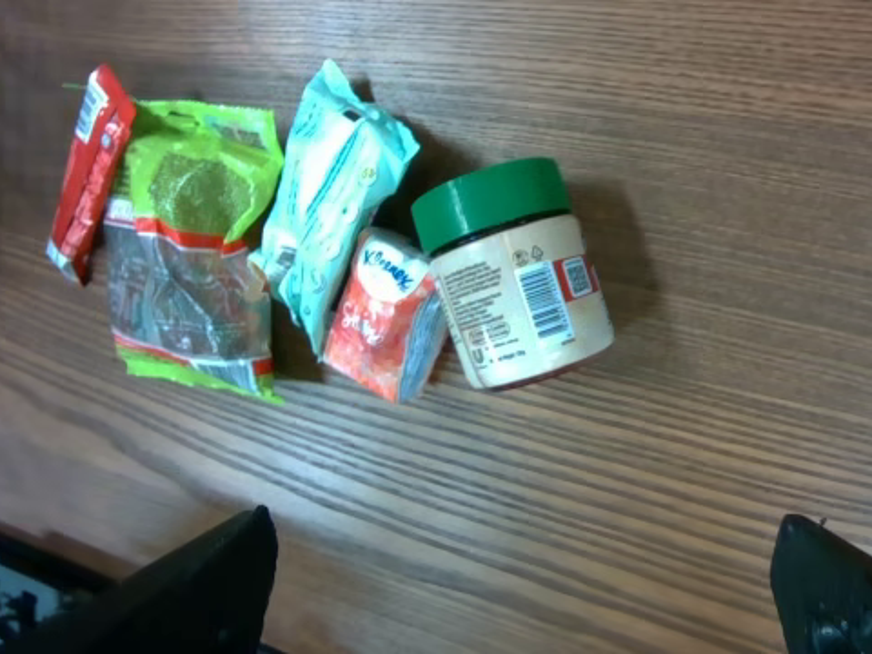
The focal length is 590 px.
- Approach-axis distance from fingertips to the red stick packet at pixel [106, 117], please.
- Around 252 mm to go.
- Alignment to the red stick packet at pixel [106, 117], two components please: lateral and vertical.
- The offset is 221 mm left and 43 mm up.
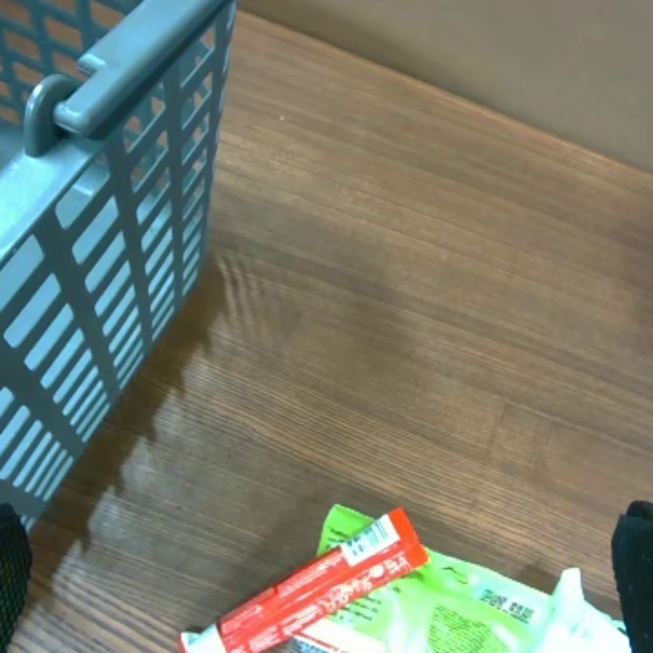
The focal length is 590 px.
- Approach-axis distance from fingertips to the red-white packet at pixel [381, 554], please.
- Around 175 mm to go.
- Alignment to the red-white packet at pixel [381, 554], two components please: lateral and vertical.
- The offset is 33 mm right and 193 mm down.
